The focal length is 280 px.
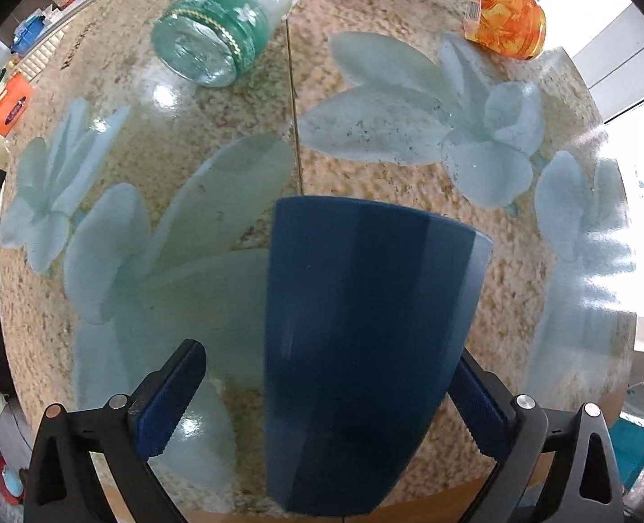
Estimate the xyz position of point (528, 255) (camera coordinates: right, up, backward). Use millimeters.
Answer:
(129, 4, -138)

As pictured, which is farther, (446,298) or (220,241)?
(220,241)

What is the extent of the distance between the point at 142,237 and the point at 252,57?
11.7 centimetres

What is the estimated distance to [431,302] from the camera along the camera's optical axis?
6.2 centimetres

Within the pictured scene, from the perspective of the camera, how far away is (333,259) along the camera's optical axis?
0.207 ft

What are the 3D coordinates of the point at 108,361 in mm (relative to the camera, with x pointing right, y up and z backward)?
(-137, -64, -130)

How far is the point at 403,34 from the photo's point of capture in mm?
146

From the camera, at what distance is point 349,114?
0.140m

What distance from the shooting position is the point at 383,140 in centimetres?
14.0

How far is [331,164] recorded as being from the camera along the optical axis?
138 millimetres

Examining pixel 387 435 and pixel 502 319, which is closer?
pixel 387 435

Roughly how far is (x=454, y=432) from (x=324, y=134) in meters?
0.189

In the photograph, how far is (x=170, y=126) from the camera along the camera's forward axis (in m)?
0.138

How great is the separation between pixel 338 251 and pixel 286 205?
1.9 centimetres

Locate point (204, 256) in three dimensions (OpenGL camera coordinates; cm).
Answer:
(-6.1, 0.3, -13.4)

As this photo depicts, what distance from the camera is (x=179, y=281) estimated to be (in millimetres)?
133

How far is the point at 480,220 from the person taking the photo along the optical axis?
138 mm

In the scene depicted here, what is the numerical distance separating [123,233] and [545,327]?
0.273 meters

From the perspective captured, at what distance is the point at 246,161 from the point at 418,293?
0.116 metres

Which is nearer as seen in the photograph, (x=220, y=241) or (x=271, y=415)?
(x=271, y=415)

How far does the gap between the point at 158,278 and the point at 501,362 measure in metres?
0.204
